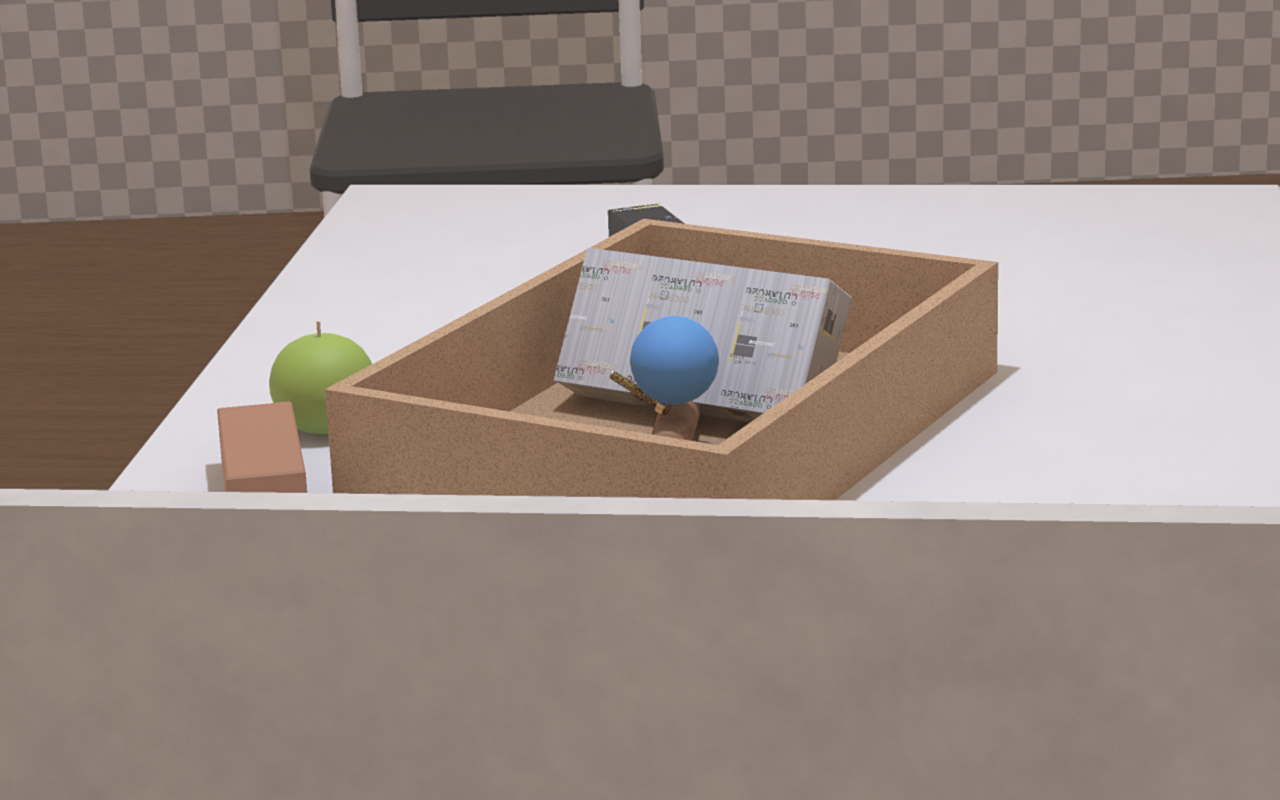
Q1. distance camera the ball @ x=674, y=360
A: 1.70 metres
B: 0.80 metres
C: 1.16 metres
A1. A

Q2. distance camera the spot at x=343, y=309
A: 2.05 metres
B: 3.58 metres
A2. A

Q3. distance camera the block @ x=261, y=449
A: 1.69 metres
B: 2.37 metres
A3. A

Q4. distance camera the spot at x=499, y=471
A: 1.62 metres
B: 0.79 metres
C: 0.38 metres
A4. A

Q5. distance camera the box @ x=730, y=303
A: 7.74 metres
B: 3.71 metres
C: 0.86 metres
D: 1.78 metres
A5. D

